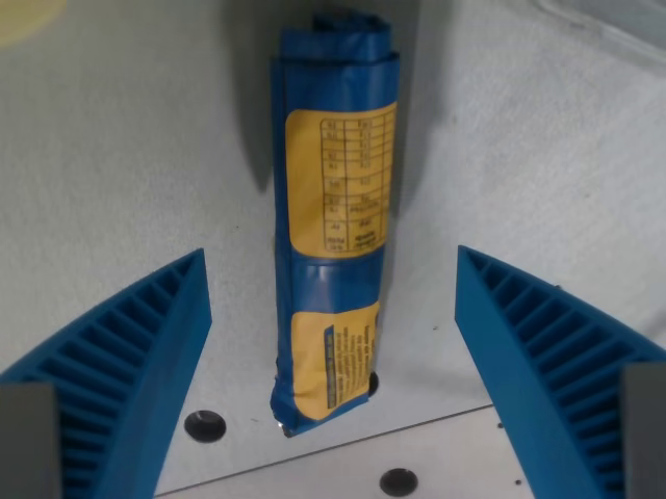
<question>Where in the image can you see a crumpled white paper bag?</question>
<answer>I can't spot any crumpled white paper bag.</answer>
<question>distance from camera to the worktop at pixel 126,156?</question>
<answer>It's roughly 8.8 in from the lens.</answer>
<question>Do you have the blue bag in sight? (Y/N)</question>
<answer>Y</answer>
